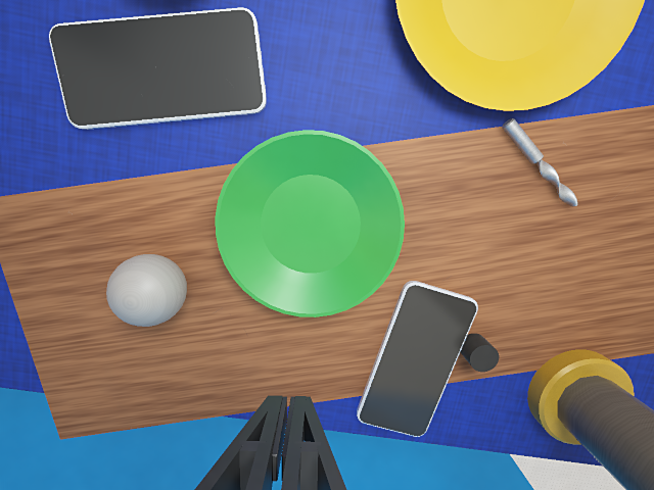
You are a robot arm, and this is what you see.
Estimate the distance that separates the plate at pixel <310, 224> and the cylinder at pixel <479, 352>. (in centimeters)
Answer:
Just about 18.5 centimeters.
Depth-wise, the phone at pixel <416, 358> or the ball at pixel <146, 290>: which comes first?
Answer:
The ball is nearer the lens.
does the plate at pixel <310, 224> sit further than 40 centimeters away from the lens
Write 1 for yes and 0 for no.
Answer:
0
whats closer to the camera point <509, 414> or point <564, 179>
Answer:
It looks like point <564, 179> is nearer.
For point <298, 93> and point <541, 313>, which is farther from the camera?
Answer:
Probably point <541, 313>.
